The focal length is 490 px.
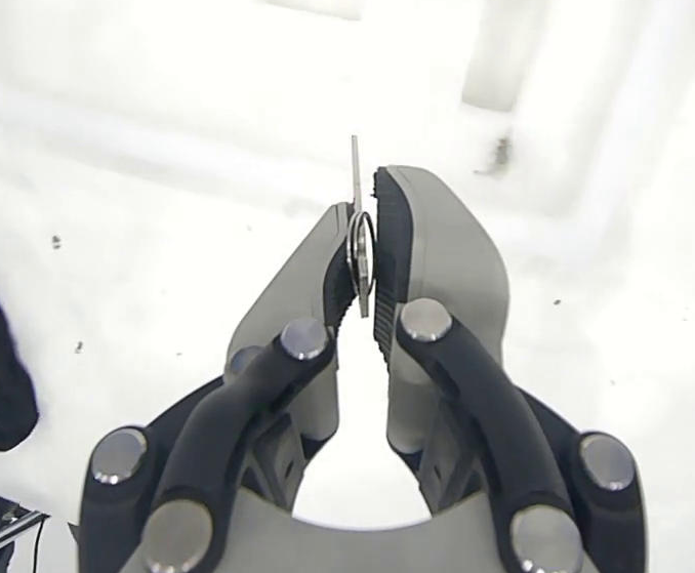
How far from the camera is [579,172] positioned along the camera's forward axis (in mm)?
197

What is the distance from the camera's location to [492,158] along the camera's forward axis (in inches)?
8.04

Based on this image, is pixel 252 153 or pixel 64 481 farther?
pixel 64 481

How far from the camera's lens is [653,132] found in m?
0.211

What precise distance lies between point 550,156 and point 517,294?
0.312 ft

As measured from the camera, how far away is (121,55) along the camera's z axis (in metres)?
0.215

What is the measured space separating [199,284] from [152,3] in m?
0.167

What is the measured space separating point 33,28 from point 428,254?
23.1 cm

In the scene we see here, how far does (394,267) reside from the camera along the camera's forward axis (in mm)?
103

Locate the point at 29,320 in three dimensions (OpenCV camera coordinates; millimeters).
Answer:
(-227, 24, 364)

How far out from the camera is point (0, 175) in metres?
0.307

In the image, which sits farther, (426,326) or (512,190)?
(512,190)

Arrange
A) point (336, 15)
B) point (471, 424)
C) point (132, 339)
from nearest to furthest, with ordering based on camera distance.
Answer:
point (471, 424)
point (336, 15)
point (132, 339)

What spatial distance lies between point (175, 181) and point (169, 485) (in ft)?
0.793

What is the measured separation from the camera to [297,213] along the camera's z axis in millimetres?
276

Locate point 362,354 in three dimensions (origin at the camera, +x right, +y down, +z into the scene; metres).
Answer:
(0.008, 0.041, 0.315)

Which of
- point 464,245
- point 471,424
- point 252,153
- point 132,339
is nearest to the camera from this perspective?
point 471,424

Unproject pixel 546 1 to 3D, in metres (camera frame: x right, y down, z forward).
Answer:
(0.077, -0.110, 0.168)

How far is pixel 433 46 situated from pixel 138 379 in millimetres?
305

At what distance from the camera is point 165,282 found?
1.051ft

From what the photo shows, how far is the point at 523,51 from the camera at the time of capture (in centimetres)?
18.0

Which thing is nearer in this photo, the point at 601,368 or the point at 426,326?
the point at 426,326

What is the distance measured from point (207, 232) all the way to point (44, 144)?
0.111 metres
